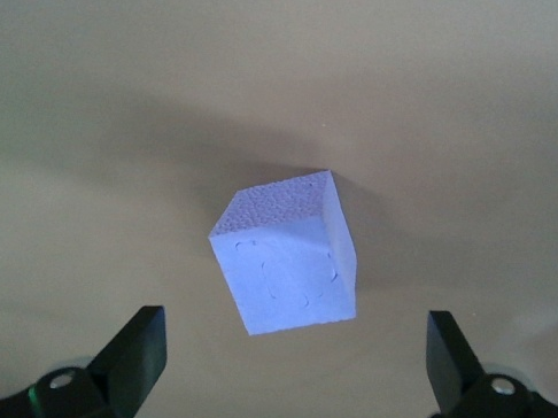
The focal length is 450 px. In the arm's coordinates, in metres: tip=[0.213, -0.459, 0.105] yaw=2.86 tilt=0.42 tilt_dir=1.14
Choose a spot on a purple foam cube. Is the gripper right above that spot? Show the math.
Purple foam cube: pixel (287, 254)
Going straight down, the gripper lands at: (310, 239)
Offset right in the picture ~ -0.012 m
Offset up in the picture ~ -0.009 m
Picture right, in the arm's axes = (cos(yaw), sin(yaw)) = (cos(2.86), sin(2.86)) = (-0.961, 0.278)
Picture up, in the arm's axes = (-sin(yaw), cos(yaw)) = (-0.278, -0.961)
Move = offset right * picture right + offset up * picture up = -0.012 * (-0.961, 0.278) + (-0.009) * (-0.278, -0.961) = (0.014, 0.005) m
Goal = tip + move = (0.213, -0.459) + (0.014, 0.005) = (0.227, -0.454) m
Distance to move = sqrt(0.014**2 + 0.005**2) = 0.015 m
Lined up (within 0.02 m)? 0.015 < 0.02, so yes
